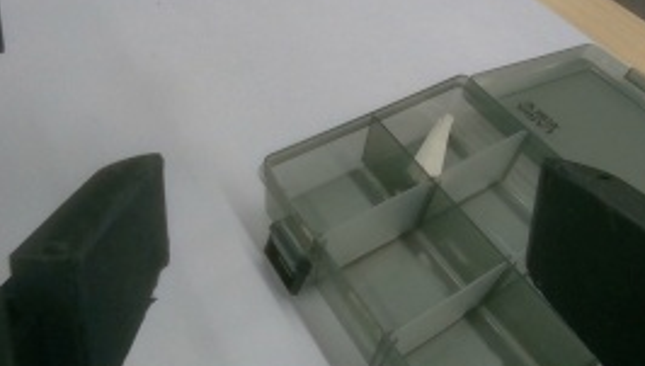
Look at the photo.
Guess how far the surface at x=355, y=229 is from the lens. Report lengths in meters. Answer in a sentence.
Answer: The distance from the camera to the surface at x=355, y=229 is 0.233 meters.
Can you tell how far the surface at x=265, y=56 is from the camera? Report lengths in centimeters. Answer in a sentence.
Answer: Measured from the camera, the surface at x=265, y=56 is 34.6 centimeters away.
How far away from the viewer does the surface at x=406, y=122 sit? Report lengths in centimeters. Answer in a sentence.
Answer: Seen from the camera, the surface at x=406, y=122 lies at a depth of 28.7 centimeters.
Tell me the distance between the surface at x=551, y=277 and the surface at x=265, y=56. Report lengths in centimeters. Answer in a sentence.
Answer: The actual distance between the surface at x=551, y=277 and the surface at x=265, y=56 is close to 28.8 centimeters.
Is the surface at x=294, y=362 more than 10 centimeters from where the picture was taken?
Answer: Yes
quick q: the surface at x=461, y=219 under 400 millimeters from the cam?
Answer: Yes
